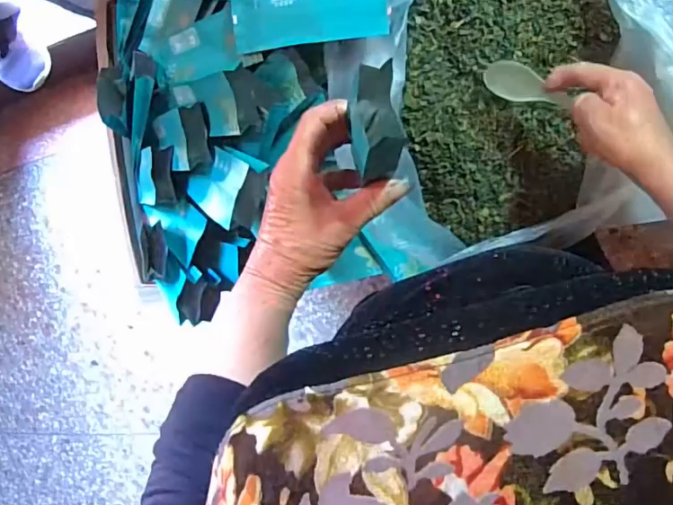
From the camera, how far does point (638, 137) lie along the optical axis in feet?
1.093

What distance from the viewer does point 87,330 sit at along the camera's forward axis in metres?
1.289

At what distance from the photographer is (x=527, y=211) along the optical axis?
0.522 metres

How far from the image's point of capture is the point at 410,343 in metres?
0.206

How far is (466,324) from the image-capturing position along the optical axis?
206mm

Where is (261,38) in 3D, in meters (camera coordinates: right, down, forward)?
(-0.068, -0.178, 0.437)

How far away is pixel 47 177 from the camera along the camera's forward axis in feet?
4.085

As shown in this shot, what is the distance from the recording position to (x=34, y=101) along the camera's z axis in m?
1.188

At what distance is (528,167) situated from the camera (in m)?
0.508

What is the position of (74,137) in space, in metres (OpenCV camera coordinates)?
(-0.648, -0.275, 1.217)

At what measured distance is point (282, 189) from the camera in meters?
0.362

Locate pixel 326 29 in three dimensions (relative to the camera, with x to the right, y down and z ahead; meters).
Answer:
(-0.013, -0.178, 0.418)
